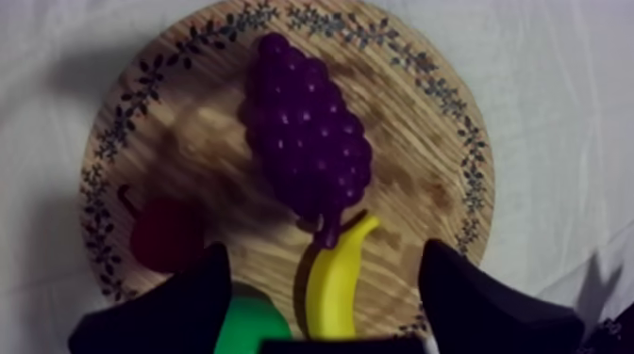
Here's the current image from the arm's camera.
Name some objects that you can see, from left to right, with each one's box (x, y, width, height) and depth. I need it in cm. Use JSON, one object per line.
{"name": "round wooden board", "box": [80, 0, 413, 336], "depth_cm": 23.0}
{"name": "red toy cherry", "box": [119, 186, 86, 87], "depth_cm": 20.5}
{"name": "green toy fruit", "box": [214, 297, 78, 57], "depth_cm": 21.8}
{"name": "purple toy grapes", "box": [245, 33, 127, 216], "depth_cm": 20.9}
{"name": "yellow toy banana", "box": [306, 215, 73, 125], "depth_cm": 24.4}

